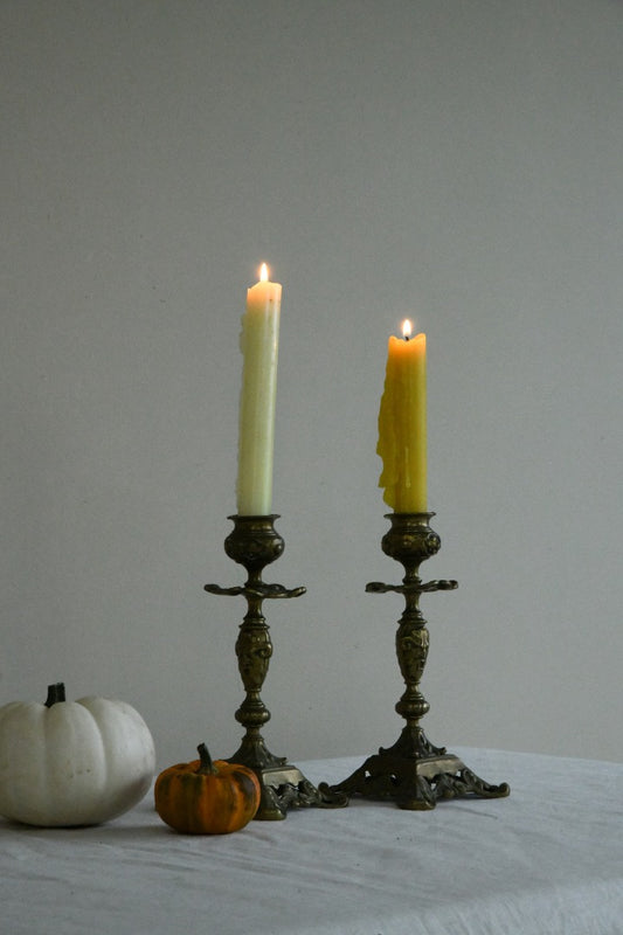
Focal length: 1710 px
What would you say the width of the yellow taper candle at pixel (x=257, y=396) is in mm? Tell me briefly.
Around 22 mm, I'd say.
What would you say the width of the small orange pumpkin at pixel (x=207, y=795) is in mm? Tell me briefly.
Around 68 mm, I'd say.
What's the distance from my viewpoint to the small orange pumpkin at pixel (x=207, y=795) in mm? Tell me briefly.
Roughly 1101 mm from the viewpoint.
The yellow taper candle at pixel (x=257, y=396) — how long is it in mm? Tell me briefly.
173 mm.
What's the overall length of the brass candlestick at pixel (x=254, y=671) in mm? Tell me briefly.
It measures roughly 208 mm.
